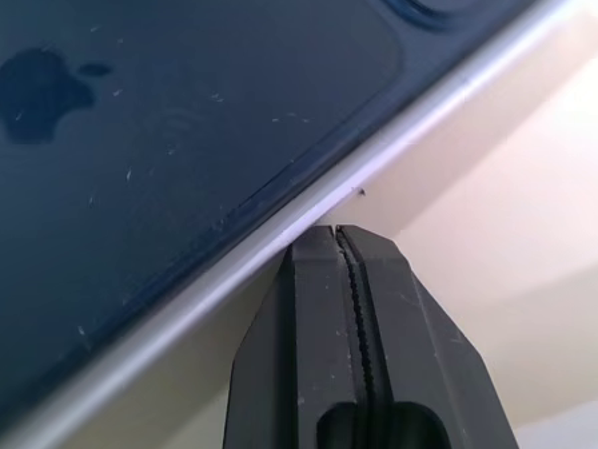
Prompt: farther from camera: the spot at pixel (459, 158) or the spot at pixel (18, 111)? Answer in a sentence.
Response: Of the two, the spot at pixel (459, 158) and the spot at pixel (18, 111), the farther is the spot at pixel (459, 158).

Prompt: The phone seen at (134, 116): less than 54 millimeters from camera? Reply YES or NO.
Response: NO

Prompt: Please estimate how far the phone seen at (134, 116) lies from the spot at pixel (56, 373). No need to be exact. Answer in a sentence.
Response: Measured point to point, the phone seen at (134, 116) and the spot at pixel (56, 373) are 40 millimeters apart.

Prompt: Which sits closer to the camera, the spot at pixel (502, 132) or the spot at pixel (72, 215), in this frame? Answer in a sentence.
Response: Between the spot at pixel (502, 132) and the spot at pixel (72, 215), the one closer to the camera is the spot at pixel (72, 215).

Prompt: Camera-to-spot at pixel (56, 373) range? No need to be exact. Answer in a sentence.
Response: The range from the camera to the spot at pixel (56, 373) is 73 millimeters.

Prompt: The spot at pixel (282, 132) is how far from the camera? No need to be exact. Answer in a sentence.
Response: From where the picture was taken, the spot at pixel (282, 132) is about 85 millimeters away.

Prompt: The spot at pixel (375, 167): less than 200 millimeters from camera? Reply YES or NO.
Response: YES

